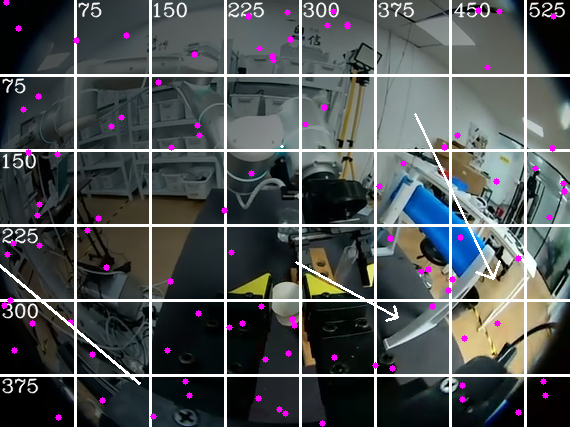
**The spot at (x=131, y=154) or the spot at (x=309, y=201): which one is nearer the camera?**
the spot at (x=309, y=201)

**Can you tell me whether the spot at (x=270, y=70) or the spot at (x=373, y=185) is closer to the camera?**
the spot at (x=270, y=70)

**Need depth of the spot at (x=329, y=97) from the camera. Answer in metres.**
about 1.9 meters

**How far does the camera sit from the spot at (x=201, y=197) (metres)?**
about 1.9 meters

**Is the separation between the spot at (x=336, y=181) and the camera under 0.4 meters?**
yes

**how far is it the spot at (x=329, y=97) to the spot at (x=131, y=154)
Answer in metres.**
about 2.5 meters

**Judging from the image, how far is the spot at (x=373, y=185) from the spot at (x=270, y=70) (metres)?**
about 2.2 meters

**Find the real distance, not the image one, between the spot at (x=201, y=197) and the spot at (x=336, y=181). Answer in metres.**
about 1.9 meters

